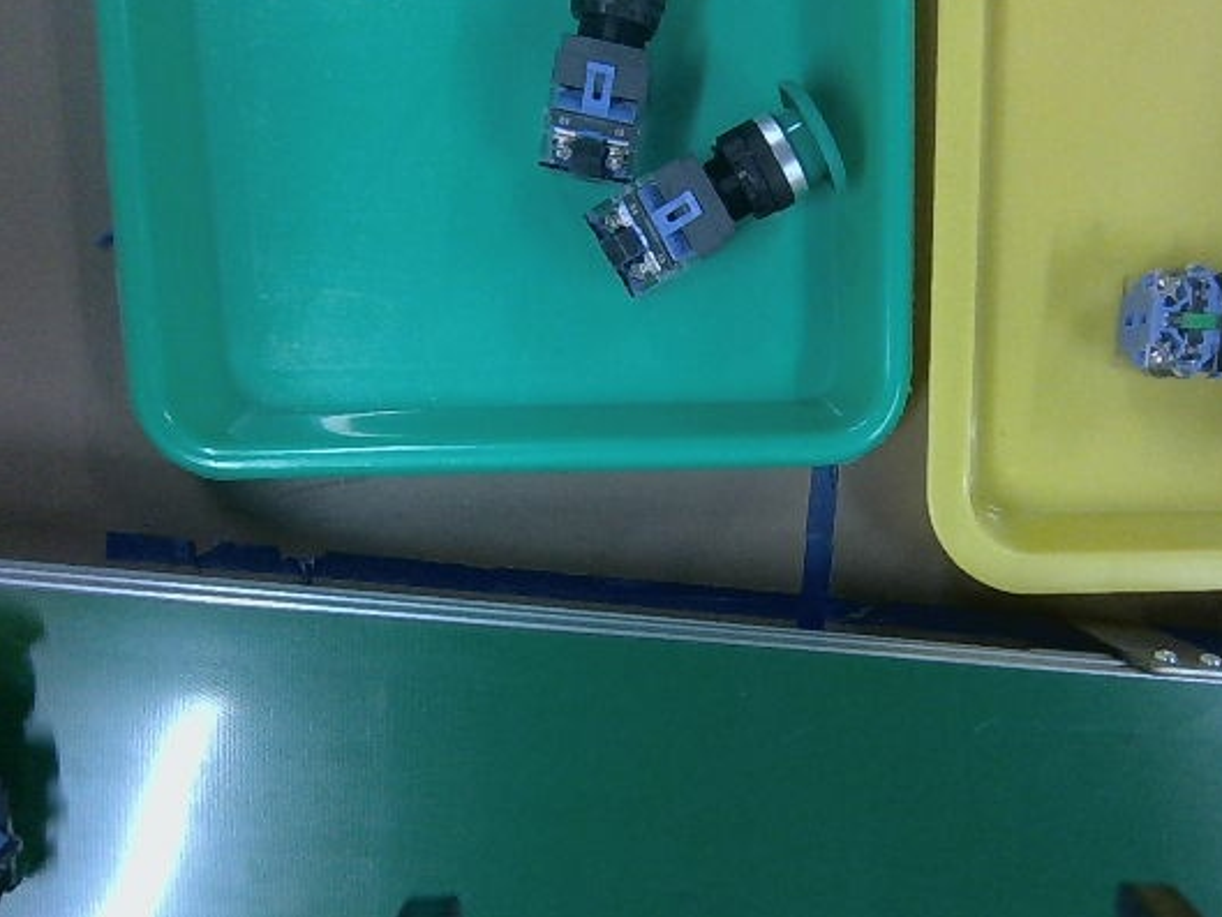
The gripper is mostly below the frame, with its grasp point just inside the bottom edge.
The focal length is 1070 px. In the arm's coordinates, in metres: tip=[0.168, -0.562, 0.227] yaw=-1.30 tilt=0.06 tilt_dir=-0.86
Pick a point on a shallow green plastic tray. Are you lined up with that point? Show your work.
Shallow green plastic tray: at (366, 289)
Where the gripper would land: (716, 675)
Gap right in the image ~ -0.111 m
Gap up in the image ~ 0.122 m
Image right, in the arm's axes = (cos(yaw), sin(yaw)) = (cos(-1.30), sin(-1.30)) = (0.267, -0.964)
Image up, in the arm's axes = (-sin(yaw), cos(yaw)) = (0.964, 0.267)
Move = gap right * image right + gap up * image up = -0.111 * (0.267, -0.964) + 0.122 * (0.964, 0.267) = (0.088, 0.140) m
New position = tip + move = (0.168, -0.562) + (0.088, 0.140) = (0.256, -0.422) m
Distance to move = sqrt(0.088**2 + 0.140**2) = 0.165 m
Lined up (within 0.02 m)? 0.165 >= 0.02, so no
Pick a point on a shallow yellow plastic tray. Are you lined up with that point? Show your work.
Shallow yellow plastic tray: at (1130, 123)
Where the gripper would land: (716, 675)
Gap right in the image ~ 0.149 m
Gap up in the image ~ 0.174 m
Image right, in the arm's axes = (cos(yaw), sin(yaw)) = (cos(-1.30), sin(-1.30)) = (0.267, -0.964)
Image up, in the arm's axes = (-sin(yaw), cos(yaw)) = (0.964, 0.267)
Move = gap right * image right + gap up * image up = 0.149 * (0.267, -0.964) + 0.174 * (0.964, 0.267) = (0.208, -0.097) m
New position = tip + move = (0.168, -0.562) + (0.208, -0.097) = (0.376, -0.659) m
Distance to move = sqrt(0.208**2 + (-0.097)**2) = 0.230 m
Lined up (within 0.02 m)? 0.230 >= 0.02, so no
